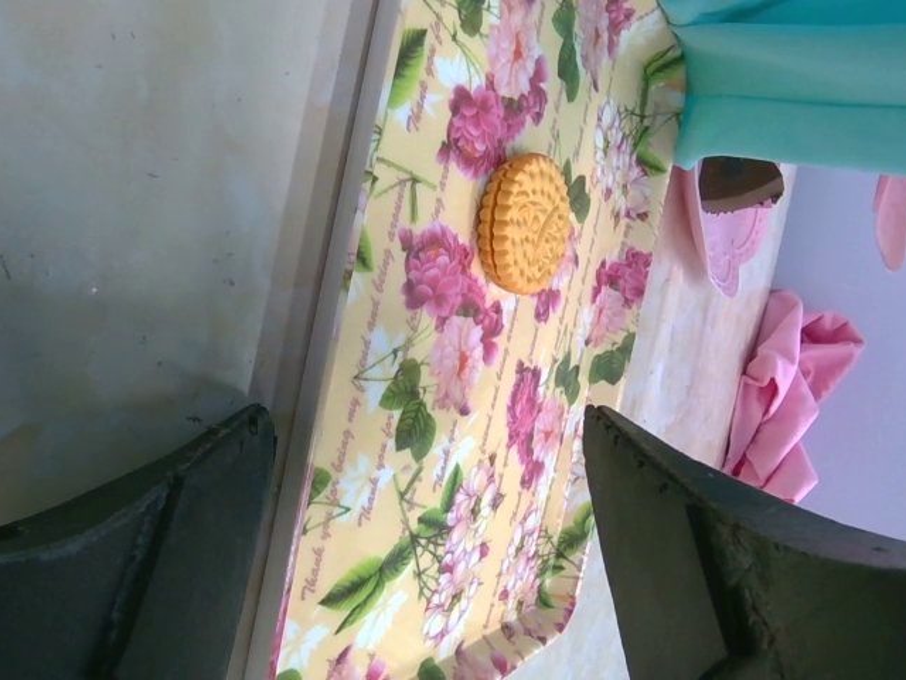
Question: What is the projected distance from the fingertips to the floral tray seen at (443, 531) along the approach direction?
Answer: 0.009 m.

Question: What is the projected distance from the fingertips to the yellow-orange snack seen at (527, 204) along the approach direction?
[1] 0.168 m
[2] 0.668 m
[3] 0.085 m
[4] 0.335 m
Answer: 3

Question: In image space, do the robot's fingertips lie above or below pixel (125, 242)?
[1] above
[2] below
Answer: 2

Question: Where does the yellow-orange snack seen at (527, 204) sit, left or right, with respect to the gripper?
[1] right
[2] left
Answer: 1

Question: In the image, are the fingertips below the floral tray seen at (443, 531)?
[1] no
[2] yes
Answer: 1

